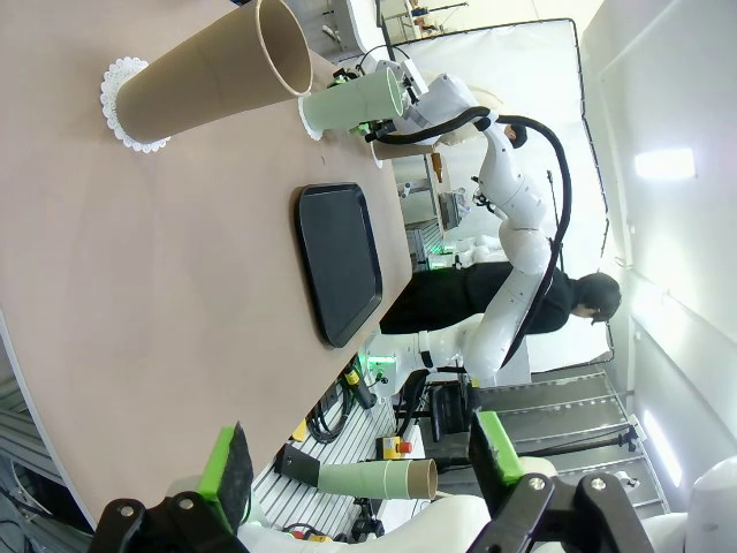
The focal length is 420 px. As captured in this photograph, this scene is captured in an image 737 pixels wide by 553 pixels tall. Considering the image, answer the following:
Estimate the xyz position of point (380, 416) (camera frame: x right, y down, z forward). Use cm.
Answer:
(3.8, 41.7, 125.4)

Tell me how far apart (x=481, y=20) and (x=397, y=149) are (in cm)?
263.8

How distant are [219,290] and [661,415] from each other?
14.078 feet

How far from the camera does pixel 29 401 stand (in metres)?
0.197

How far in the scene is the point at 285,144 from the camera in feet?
1.937

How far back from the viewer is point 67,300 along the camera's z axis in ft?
0.785

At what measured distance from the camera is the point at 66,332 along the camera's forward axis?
0.235 meters

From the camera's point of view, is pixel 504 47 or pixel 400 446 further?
pixel 504 47

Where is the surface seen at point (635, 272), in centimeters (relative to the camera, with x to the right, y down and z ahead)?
(269.8, -10.2, 362.5)

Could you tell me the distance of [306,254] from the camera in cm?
59.7

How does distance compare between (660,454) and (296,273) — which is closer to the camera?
(296,273)

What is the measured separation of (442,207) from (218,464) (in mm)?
2551

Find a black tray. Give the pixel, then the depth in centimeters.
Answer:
(337, 258), 72.0 centimeters

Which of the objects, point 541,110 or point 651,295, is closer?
point 541,110

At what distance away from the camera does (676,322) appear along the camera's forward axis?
2.914 metres

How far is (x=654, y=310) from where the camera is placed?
129.22 inches

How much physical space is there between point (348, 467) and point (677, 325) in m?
3.429

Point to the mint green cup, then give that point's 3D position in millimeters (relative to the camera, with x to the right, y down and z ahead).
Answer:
[351,104], at (-27, -296, 651)

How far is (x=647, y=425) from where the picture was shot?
3451mm
